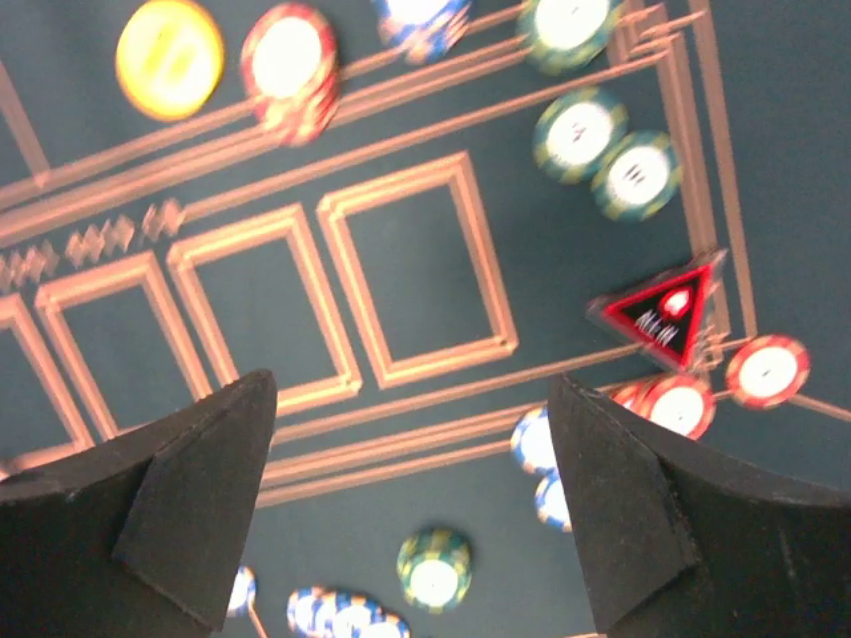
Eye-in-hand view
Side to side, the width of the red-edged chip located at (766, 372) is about four centimetres.
